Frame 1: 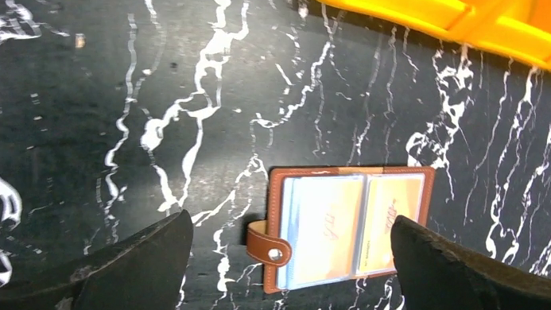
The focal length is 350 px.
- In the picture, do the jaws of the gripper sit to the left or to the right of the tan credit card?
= left
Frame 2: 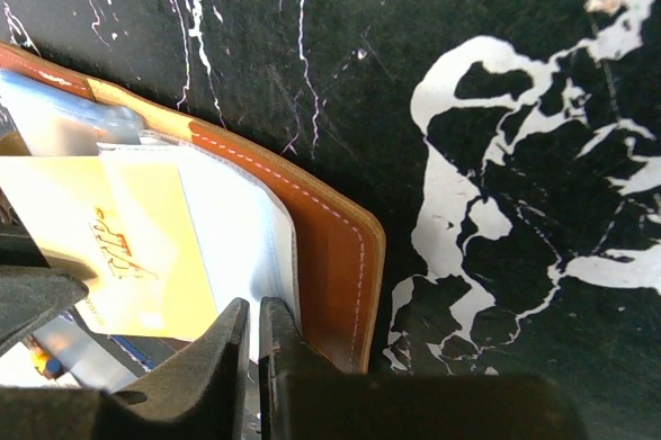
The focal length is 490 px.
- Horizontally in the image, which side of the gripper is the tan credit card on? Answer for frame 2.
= left
